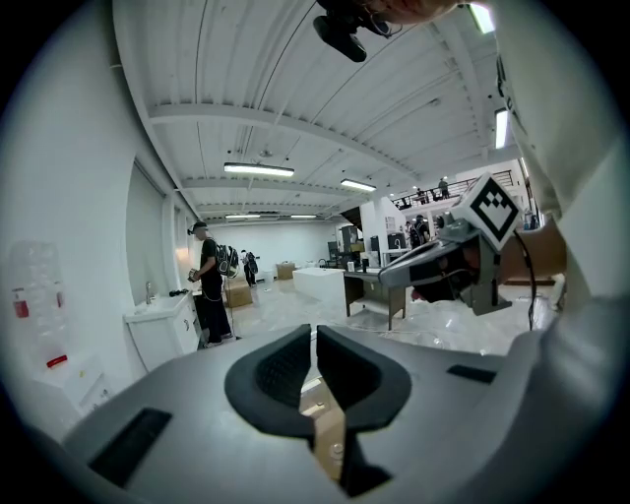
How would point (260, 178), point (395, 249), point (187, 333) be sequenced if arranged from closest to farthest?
point (187, 333) → point (260, 178) → point (395, 249)

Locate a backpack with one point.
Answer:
[227,260]

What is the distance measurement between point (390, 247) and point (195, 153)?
6.22 metres

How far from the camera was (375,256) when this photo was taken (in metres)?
5.54

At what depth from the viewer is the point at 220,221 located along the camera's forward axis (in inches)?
194.51

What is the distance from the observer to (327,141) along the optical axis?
2.00 m

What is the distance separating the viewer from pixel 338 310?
2.77 meters

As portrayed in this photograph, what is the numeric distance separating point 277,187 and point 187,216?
9.884 feet

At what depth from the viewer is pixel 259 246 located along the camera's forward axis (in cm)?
532.4

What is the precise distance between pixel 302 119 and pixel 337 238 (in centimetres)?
484.0

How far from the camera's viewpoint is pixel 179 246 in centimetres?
305.3

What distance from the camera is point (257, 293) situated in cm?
457.4

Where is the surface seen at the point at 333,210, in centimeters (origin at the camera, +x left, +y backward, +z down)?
(-71.0, -575.1, -166.9)

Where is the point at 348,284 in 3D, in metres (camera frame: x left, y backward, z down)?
(-0.574, -2.468, 0.563)

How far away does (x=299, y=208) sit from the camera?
5514 millimetres

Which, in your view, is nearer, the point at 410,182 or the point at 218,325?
the point at 218,325

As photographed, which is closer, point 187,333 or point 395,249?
point 187,333

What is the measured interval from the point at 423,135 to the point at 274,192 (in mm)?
4045
